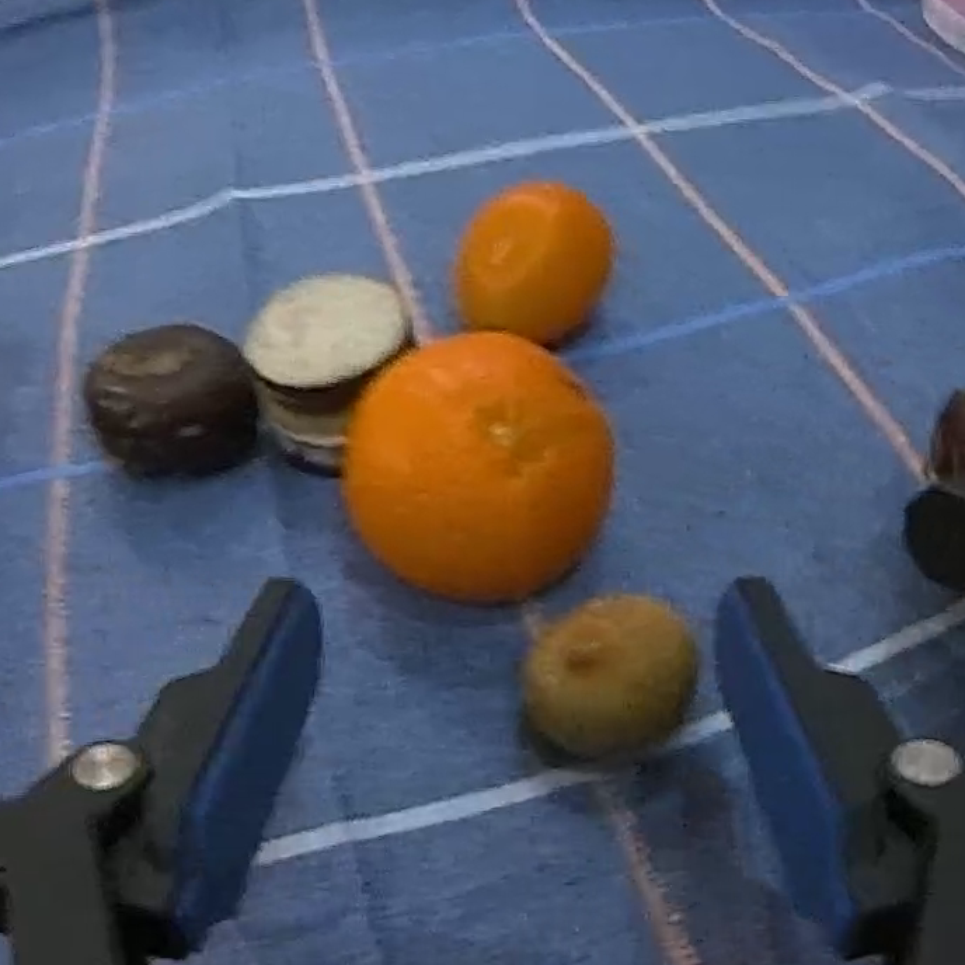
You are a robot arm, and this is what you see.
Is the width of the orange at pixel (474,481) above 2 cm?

yes

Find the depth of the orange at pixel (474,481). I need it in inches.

5.1 in

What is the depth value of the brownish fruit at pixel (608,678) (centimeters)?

11.9 cm

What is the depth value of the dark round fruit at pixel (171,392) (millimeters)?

157 mm

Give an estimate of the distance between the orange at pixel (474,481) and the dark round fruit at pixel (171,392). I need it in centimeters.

6.7 cm

